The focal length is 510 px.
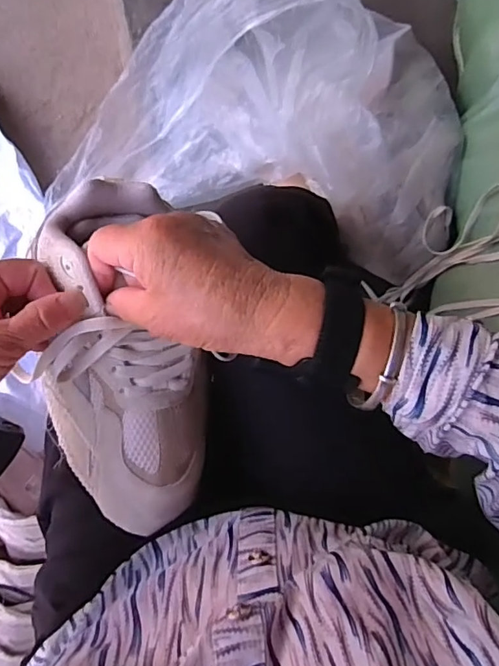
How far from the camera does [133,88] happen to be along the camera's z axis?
71.6 centimetres

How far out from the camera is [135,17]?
822 millimetres

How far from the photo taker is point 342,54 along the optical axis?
582mm

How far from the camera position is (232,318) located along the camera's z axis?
0.26m

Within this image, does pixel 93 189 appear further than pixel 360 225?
No

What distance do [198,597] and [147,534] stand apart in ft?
0.29

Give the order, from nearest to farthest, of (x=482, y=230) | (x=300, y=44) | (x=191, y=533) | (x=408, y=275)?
(x=191, y=533)
(x=300, y=44)
(x=482, y=230)
(x=408, y=275)

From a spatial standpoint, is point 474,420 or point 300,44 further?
point 300,44

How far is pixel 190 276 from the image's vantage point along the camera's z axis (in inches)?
10.30

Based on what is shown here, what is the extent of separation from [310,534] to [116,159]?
2.085 ft

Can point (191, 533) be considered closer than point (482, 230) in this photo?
Yes

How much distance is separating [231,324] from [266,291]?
0.083 feet

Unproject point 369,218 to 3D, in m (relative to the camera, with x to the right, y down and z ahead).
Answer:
(0.164, -0.157, 0.691)

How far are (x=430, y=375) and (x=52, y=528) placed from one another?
1.047 ft

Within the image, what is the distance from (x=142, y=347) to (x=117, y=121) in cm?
52.7

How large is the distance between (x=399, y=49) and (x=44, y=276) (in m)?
0.63

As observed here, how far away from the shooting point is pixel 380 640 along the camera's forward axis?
0.23 meters

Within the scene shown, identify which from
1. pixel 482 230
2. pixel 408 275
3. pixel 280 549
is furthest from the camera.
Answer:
pixel 408 275

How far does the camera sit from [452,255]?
67.6cm

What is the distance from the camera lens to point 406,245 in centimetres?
70.7

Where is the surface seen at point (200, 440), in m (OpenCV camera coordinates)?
(-0.039, 0.086, 0.407)

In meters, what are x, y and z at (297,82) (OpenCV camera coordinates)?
(0.055, -0.286, 0.572)

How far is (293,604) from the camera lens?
10.29 inches
